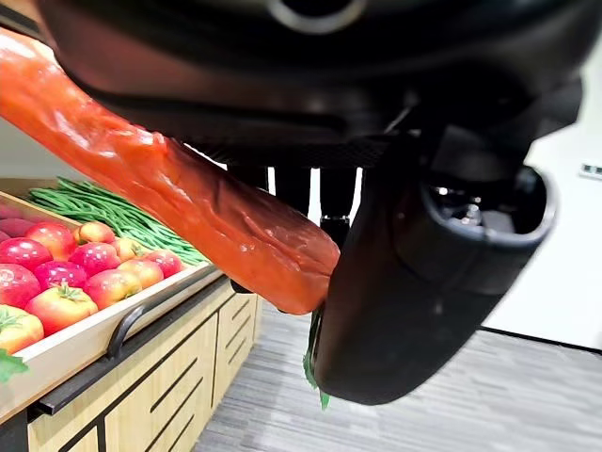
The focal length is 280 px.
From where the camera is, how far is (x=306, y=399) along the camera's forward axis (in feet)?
3.850

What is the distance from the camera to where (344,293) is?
0.067 m

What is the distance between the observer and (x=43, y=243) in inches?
18.79

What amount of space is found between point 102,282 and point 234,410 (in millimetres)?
858

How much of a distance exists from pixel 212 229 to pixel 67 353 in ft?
1.210

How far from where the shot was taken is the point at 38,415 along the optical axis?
1.032ft

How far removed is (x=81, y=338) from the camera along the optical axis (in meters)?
0.335

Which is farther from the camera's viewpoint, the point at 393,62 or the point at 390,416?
the point at 390,416

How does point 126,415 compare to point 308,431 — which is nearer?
point 126,415

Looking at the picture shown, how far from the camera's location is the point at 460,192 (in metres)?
0.054

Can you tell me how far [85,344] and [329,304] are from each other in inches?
15.92

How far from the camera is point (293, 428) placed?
3.378 ft

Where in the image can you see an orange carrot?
[168,201]

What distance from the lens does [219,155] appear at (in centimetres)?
7.6

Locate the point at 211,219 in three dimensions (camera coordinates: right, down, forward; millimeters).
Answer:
(-29, -5, 81)

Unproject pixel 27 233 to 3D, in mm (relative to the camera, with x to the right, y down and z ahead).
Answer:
(-491, -8, 483)

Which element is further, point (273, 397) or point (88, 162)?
point (273, 397)

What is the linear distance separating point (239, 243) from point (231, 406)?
3.982 feet
